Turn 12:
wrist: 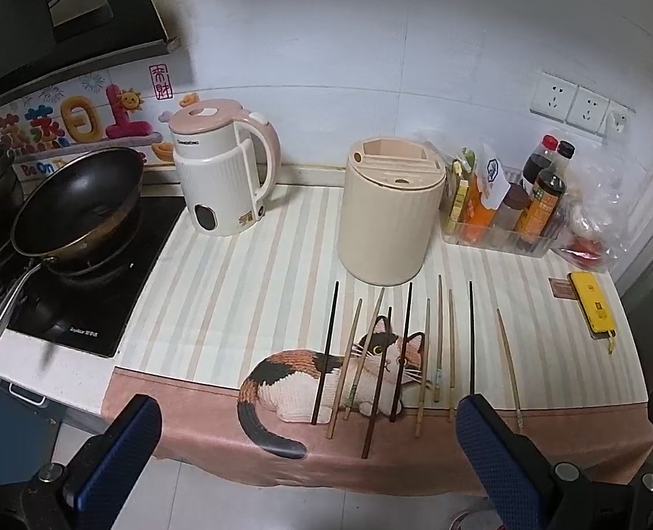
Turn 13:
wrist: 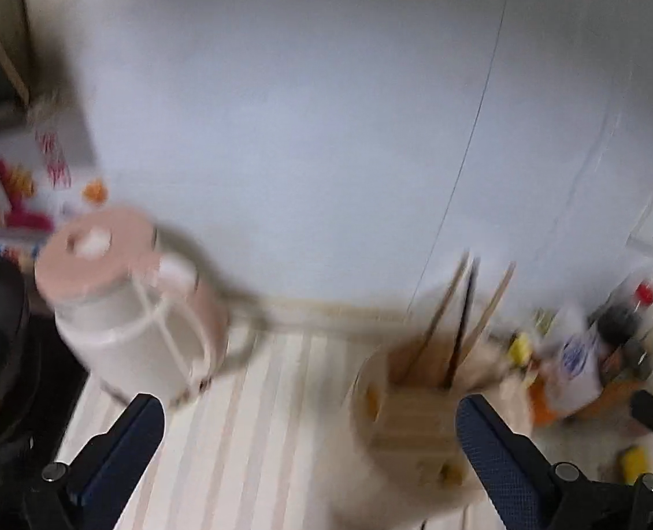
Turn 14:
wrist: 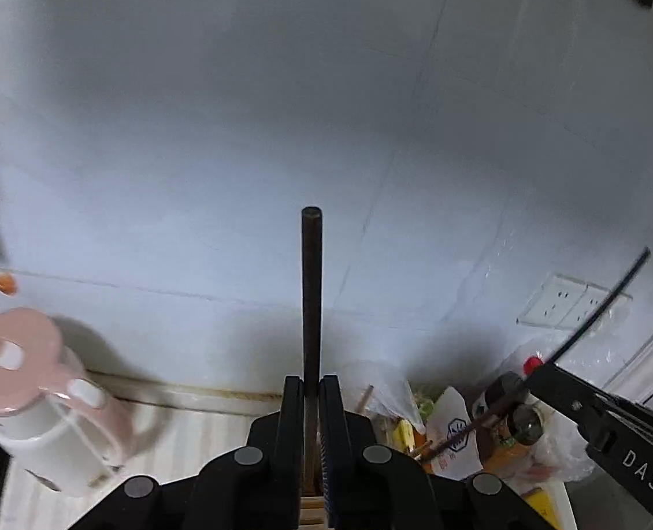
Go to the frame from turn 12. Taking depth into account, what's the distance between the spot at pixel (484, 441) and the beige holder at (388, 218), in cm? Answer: 40.5 cm.
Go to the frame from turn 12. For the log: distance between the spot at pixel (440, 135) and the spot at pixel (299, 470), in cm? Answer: 62.5 cm.
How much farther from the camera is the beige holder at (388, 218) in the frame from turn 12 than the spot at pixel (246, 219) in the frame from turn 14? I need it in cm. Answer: 17.5 cm.
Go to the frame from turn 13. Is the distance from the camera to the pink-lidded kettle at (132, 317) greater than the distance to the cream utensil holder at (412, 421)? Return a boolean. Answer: True
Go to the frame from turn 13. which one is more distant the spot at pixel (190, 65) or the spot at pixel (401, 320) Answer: The spot at pixel (401, 320).
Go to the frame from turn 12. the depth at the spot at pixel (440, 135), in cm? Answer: 62.6 cm.
